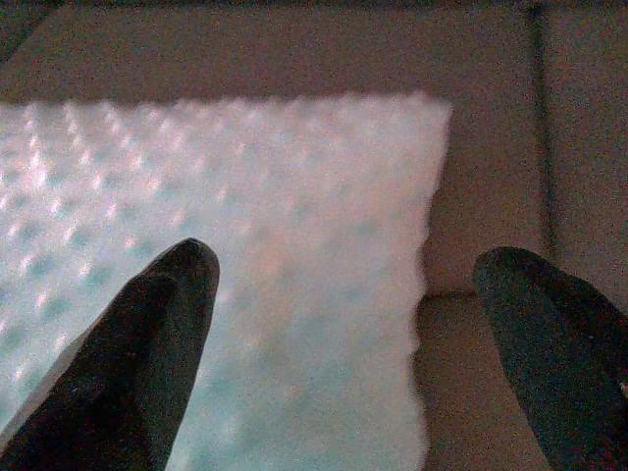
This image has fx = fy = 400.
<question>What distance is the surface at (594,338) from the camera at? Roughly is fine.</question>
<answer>I'd estimate 0.06 m.</answer>
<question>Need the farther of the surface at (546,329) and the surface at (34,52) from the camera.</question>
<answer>The surface at (34,52) is deeper.</answer>
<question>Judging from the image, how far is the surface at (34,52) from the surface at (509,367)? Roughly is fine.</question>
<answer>roughly 0.48 m</answer>
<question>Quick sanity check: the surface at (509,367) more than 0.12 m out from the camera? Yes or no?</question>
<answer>No.</answer>
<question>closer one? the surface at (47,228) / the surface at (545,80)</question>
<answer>The surface at (47,228), I think.</answer>
